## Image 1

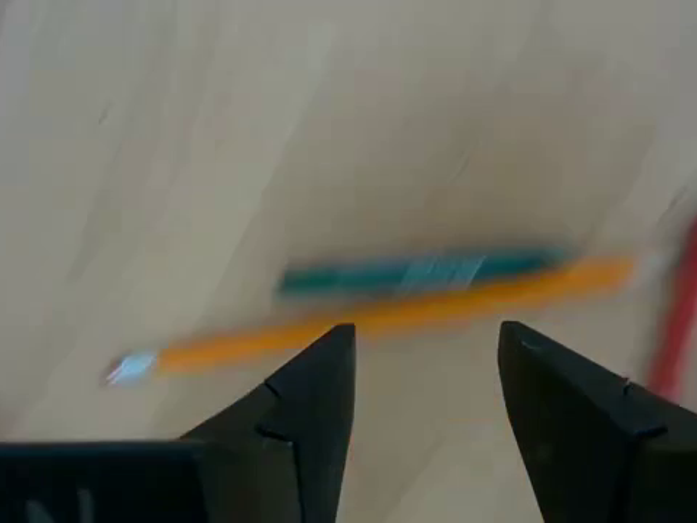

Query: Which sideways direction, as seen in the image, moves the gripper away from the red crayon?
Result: Left
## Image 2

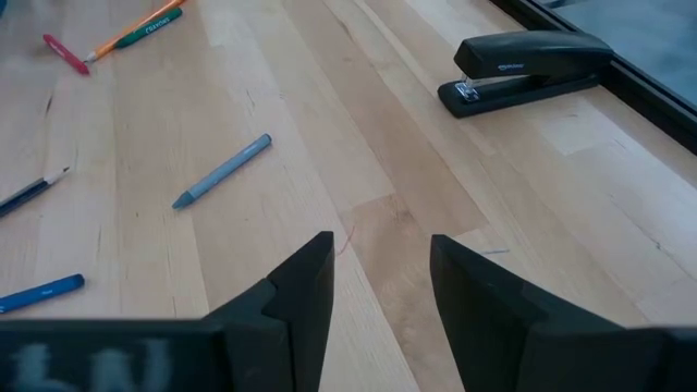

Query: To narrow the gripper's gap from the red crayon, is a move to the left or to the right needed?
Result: Left
